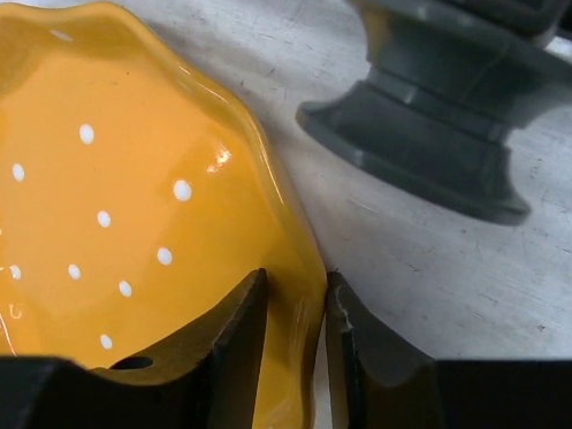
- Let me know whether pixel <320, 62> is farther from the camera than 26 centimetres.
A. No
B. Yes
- A
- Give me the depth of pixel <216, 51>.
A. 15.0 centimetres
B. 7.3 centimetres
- A
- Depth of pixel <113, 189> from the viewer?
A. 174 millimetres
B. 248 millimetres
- A
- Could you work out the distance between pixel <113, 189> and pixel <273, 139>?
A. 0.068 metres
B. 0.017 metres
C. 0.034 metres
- A
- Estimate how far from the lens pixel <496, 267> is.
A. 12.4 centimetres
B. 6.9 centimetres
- A
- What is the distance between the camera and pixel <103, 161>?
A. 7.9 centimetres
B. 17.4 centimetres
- B
